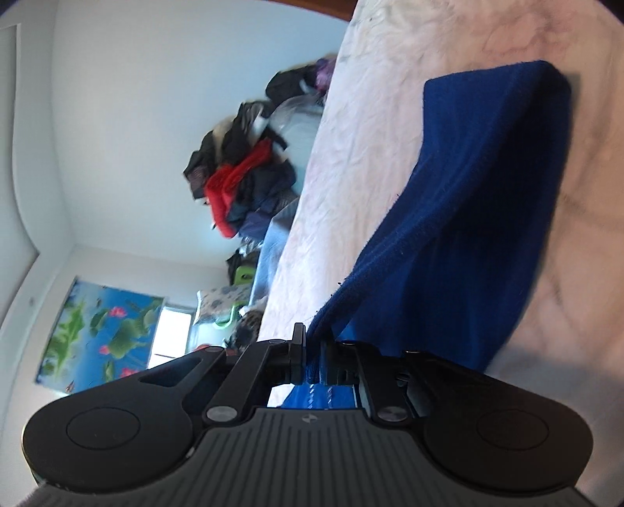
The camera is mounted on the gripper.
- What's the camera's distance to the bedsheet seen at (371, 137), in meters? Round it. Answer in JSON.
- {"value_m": 0.24}
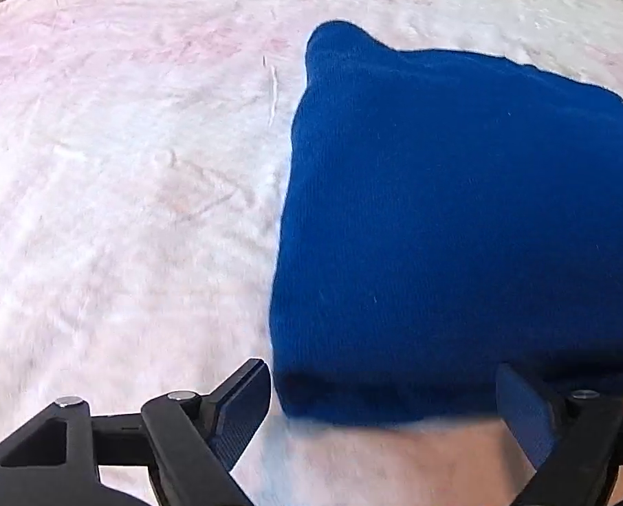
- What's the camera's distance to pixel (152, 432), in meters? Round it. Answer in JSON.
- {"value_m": 0.09}
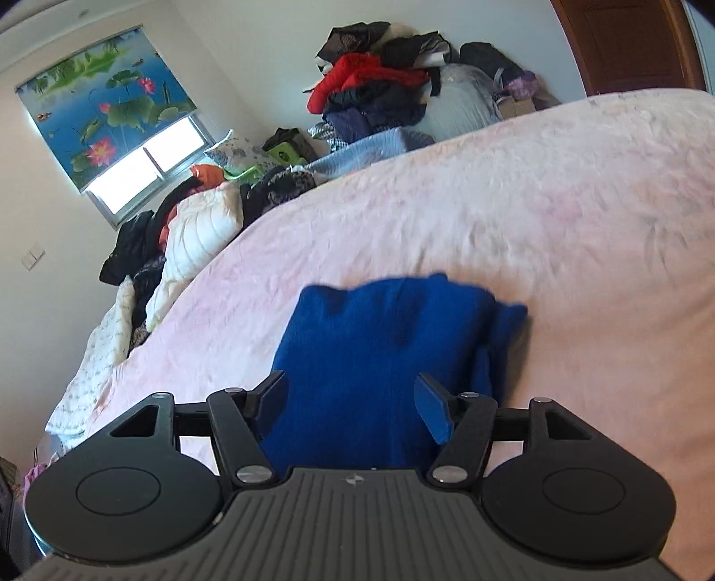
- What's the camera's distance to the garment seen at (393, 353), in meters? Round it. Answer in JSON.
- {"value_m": 0.26}
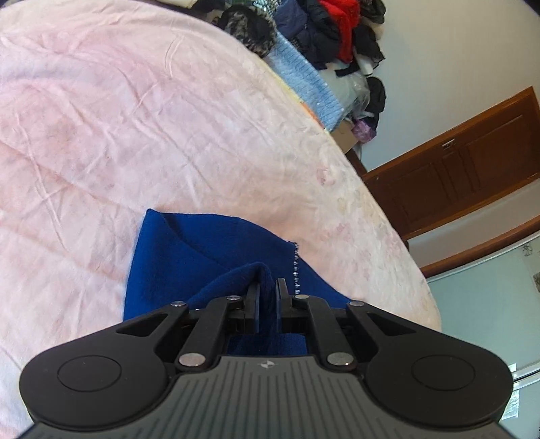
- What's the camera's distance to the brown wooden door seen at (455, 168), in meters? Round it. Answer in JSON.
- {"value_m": 1.76}
